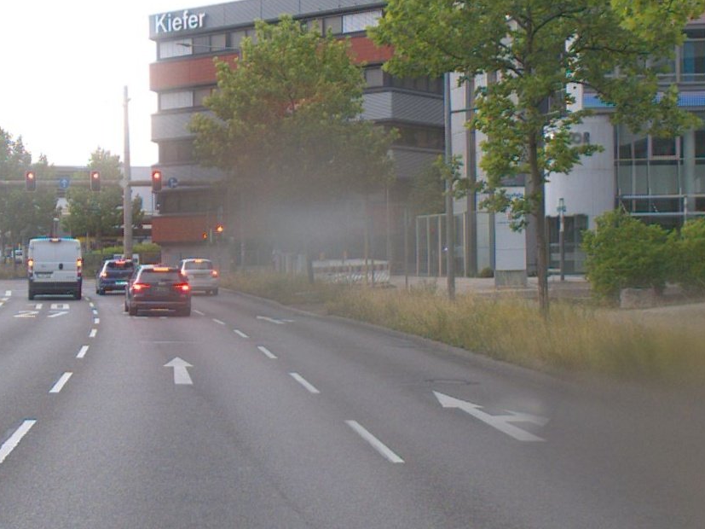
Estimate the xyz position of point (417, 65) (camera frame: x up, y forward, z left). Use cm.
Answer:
(347, 2542, -117)

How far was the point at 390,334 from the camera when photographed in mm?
31249

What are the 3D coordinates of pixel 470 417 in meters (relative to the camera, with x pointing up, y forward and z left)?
(-1.54, 14.69, -1.24)

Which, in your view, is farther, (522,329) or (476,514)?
(522,329)

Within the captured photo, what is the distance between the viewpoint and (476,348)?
2395 centimetres

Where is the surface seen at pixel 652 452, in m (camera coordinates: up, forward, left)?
(-1.57, 12.38, -2.61)

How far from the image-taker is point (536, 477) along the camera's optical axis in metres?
10.8

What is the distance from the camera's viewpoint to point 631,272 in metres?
37.5

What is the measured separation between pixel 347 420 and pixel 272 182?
122 feet

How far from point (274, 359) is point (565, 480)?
1314 cm

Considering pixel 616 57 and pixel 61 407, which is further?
pixel 616 57

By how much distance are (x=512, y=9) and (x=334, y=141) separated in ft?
82.0

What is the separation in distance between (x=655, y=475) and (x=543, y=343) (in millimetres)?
9956

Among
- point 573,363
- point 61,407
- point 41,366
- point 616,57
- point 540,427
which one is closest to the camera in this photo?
point 540,427

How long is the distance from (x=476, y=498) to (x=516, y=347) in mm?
12613

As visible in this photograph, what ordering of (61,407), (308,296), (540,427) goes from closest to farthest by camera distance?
(540,427)
(61,407)
(308,296)

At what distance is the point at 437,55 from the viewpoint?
972 inches

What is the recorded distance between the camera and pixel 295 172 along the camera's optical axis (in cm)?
5161

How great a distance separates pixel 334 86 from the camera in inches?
1964

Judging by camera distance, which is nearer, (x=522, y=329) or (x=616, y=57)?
(x=522, y=329)

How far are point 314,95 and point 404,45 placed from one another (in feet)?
91.4

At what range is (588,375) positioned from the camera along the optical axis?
1773 centimetres

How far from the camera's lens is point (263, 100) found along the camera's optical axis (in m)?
50.5
